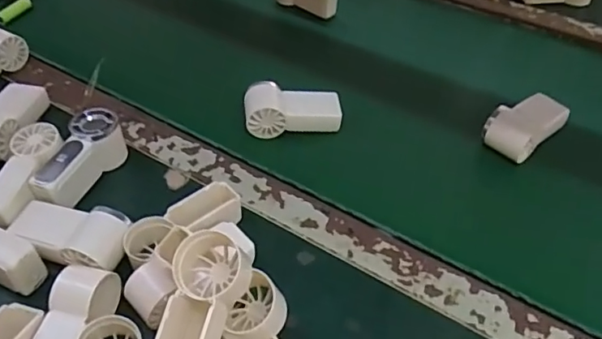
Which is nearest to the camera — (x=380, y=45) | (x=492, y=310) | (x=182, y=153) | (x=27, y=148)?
(x=492, y=310)

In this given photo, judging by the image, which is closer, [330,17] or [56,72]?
[56,72]

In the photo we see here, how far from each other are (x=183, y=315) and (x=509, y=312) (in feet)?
0.771

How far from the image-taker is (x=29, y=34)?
0.666 metres

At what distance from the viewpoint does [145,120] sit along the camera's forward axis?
54.3cm

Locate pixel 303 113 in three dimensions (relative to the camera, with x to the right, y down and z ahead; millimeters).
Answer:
(2, -54, 527)

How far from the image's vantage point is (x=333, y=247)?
1.426ft

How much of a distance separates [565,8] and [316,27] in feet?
1.128

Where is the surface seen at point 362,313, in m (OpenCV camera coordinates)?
(0.045, 0.105, 0.396)

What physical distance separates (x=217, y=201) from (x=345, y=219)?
0.109 metres

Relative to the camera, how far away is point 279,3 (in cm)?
73.3

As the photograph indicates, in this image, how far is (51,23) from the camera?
2.281ft

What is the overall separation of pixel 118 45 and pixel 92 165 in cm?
27.0

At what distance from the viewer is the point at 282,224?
17.77 inches

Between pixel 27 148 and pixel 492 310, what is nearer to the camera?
pixel 492 310

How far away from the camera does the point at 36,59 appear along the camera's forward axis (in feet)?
2.025

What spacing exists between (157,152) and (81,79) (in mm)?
167

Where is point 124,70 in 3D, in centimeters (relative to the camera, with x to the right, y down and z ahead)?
(-20.8, -11.6, 64.2)

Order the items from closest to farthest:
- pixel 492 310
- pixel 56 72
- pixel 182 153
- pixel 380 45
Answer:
pixel 492 310, pixel 182 153, pixel 56 72, pixel 380 45

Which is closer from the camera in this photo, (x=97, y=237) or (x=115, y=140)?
(x=97, y=237)

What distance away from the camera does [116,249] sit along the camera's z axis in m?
0.402

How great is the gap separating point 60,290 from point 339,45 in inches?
17.96

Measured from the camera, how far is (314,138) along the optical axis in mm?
548
